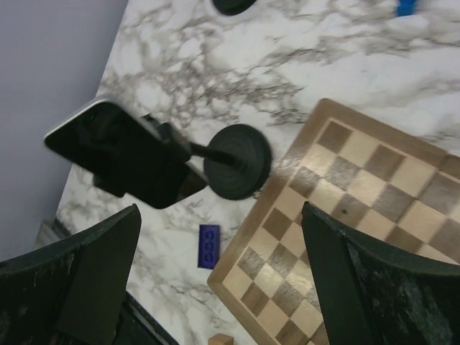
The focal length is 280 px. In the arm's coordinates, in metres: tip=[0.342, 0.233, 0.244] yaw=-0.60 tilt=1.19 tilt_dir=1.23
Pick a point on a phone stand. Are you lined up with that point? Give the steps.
Phone stand: pixel (237, 156)
Spot straight below the gripper: (331, 227)
Error right in the picture ~ -0.116 m
Error up in the picture ~ 0.105 m
Picture right, in the arm's axes = (cos(yaw), sin(yaw)) = (cos(-0.60), sin(-0.60)) = (0.825, -0.565)
Picture up, in the arm's axes = (-sin(yaw), cos(yaw)) = (0.565, 0.825)
Move = error right * picture right + error up * picture up = -0.116 * (0.825, -0.565) + 0.105 * (0.565, 0.825) = (-0.036, 0.152) m
Goal = tip + move = (0.342, 0.233) + (-0.036, 0.152) = (0.306, 0.385) m
Length of the move = sqrt((-0.036)**2 + 0.152**2) = 0.156 m
Lined up (within 0.02 m)? 0.156 >= 0.02, so no
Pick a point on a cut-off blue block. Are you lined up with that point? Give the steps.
Cut-off blue block: pixel (210, 233)
Spot straight below the gripper: (331, 227)
Error right in the picture ~ -0.171 m
Error up in the picture ~ -0.001 m
Picture right, in the arm's axes = (cos(yaw), sin(yaw)) = (cos(-0.60), sin(-0.60)) = (0.825, -0.565)
Picture up, in the arm's axes = (-sin(yaw), cos(yaw)) = (0.565, 0.825)
Move = error right * picture right + error up * picture up = -0.171 * (0.825, -0.565) + (-0.001) * (0.565, 0.825) = (-0.142, 0.096) m
Goal = tip + move = (0.342, 0.233) + (-0.142, 0.096) = (0.200, 0.329) m
Length of the move = sqrt((-0.142)**2 + 0.096**2) = 0.171 m
Lined up (within 0.02 m)? 0.171 >= 0.02, so no
